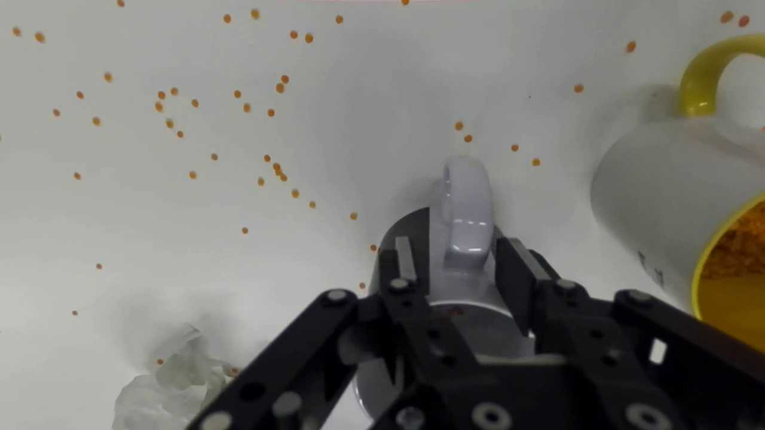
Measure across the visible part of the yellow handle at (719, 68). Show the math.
True size ≈ 4.6 cm
Edge pixels: (679, 112), (751, 34)
Size in the image = √((751 − 679)² + (112 − 34)²) = 106 px
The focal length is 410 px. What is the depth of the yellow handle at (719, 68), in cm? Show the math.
Depth = focal length × true size / size in the image = 410 × 4.6 / 106 = 17.8 cm
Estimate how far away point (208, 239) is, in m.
0.274
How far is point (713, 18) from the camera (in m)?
0.196
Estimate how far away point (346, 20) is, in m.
0.212
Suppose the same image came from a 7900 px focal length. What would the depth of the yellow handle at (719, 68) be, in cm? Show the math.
Depth = focal length × true size / size in the image = 7900 × 4.6 / 106 = 342.8 cm
